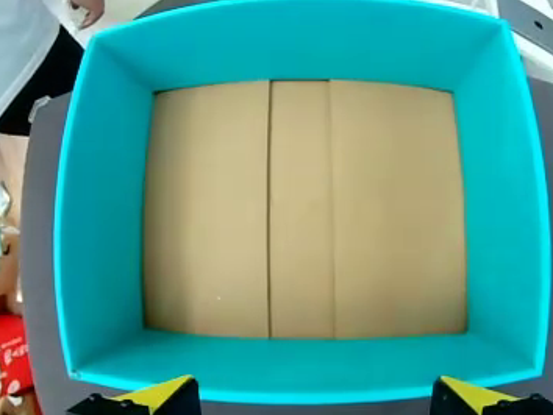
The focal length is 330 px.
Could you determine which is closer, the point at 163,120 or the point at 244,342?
the point at 244,342

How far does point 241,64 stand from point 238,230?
175 mm

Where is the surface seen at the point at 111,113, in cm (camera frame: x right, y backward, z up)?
(-16.5, -29.2, 9.8)

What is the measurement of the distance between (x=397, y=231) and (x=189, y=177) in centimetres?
22.8

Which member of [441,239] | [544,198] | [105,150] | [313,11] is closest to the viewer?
[544,198]

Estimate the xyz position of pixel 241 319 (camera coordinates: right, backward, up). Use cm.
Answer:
(-3.8, -32.5, -11.3)

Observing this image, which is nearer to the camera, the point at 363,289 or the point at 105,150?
the point at 105,150

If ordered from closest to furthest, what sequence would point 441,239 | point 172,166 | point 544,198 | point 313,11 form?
point 544,198 < point 313,11 < point 441,239 < point 172,166

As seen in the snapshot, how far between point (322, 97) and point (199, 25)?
157 millimetres

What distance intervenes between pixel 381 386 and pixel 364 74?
0.999 feet

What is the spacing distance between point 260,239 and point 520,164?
25.3 centimetres

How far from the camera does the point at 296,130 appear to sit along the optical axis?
34.8 cm

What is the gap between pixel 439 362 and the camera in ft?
0.71

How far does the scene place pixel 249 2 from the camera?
0.760 ft

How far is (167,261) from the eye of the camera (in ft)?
1.13

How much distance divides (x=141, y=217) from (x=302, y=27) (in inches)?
10.13

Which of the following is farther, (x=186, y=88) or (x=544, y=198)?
(x=186, y=88)

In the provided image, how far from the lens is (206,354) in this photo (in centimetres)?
26.5

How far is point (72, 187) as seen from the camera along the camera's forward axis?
23.9 cm

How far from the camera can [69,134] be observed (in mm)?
233

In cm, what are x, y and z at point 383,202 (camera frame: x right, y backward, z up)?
(10.9, -32.7, 0.7)

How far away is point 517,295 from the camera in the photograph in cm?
20.6

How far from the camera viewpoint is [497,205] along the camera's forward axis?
24.9cm
